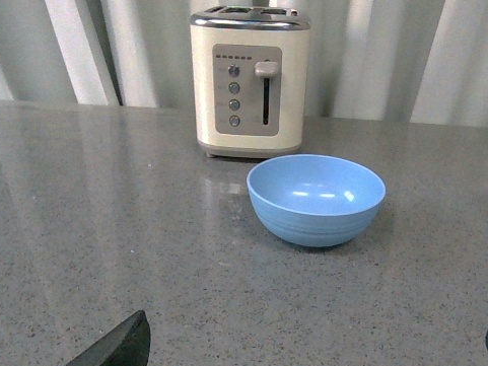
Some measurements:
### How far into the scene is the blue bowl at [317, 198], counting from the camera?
Around 0.468 meters.

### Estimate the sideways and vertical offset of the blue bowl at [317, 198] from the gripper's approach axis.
0.039 meters to the right and 0.122 meters down.

